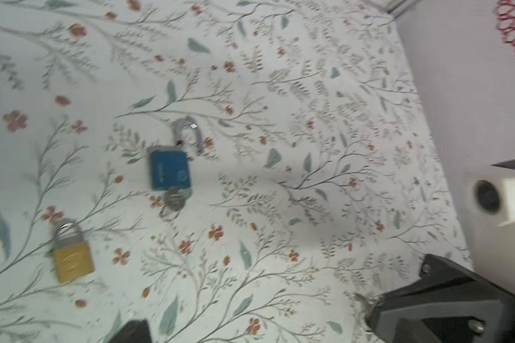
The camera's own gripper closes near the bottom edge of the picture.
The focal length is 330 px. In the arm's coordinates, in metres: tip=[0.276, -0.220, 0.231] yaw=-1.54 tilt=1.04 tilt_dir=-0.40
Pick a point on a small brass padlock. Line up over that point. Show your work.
Small brass padlock: at (73, 253)
Going straight down, the gripper lands at: (101, 326)
Gap right in the image ~ -0.032 m
Gap up in the image ~ 0.048 m
Image right, in the arm's axes = (cos(yaw), sin(yaw)) = (cos(-1.54), sin(-1.54)) = (0.031, -1.000)
Image up, in the arm's axes = (-sin(yaw), cos(yaw)) = (1.000, 0.031)
Move = gap right * image right + gap up * image up = -0.032 * (0.031, -1.000) + 0.048 * (1.000, 0.031) = (0.047, 0.033) m
New position = tip + move = (0.276, -0.220) + (0.047, 0.033) = (0.323, -0.187) m
Distance to move = sqrt(0.047**2 + 0.033**2) = 0.057 m
Lined up to begin with (within 0.02 m)? 0.057 >= 0.02, so no
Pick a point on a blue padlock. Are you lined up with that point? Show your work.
Blue padlock: at (168, 157)
Going straight down, the gripper lands at: (101, 326)
Gap right in the image ~ 0.030 m
Gap up in the image ~ 0.139 m
Image right, in the arm's axes = (cos(yaw), sin(yaw)) = (cos(-1.54), sin(-1.54)) = (0.031, -1.000)
Image up, in the arm's axes = (-sin(yaw), cos(yaw)) = (1.000, 0.031)
Move = gap right * image right + gap up * image up = 0.030 * (0.031, -1.000) + 0.139 * (1.000, 0.031) = (0.140, -0.026) m
New position = tip + move = (0.276, -0.220) + (0.140, -0.026) = (0.416, -0.246) m
Distance to move = sqrt(0.140**2 + (-0.026)**2) = 0.142 m
Lined up (within 0.02 m)? 0.142 >= 0.02, so no
